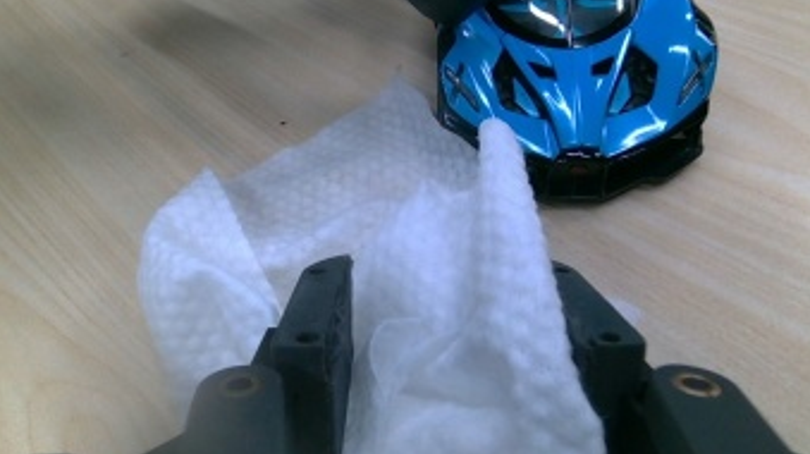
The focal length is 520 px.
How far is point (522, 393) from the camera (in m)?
0.070
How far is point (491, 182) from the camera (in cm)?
8.9
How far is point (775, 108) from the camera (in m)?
0.139
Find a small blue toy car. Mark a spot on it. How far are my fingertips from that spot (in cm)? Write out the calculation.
Where the fingertips would meet: at (429, 297), depth ≈ 11.2 cm
Small blue toy car: at (581, 58), depth ≈ 12.5 cm
Forward = object depth − fingertip depth = 12.5 − 11.2 = 1.3 cm
Right of the fingertips ≈ 3.8 cm
Down from the fingertips ≈ -5.7 cm
Straight-line distance = √(forward² + right² + down²) = √(1.3² + 3.8² + (-5.7)²) = 7.0 cm
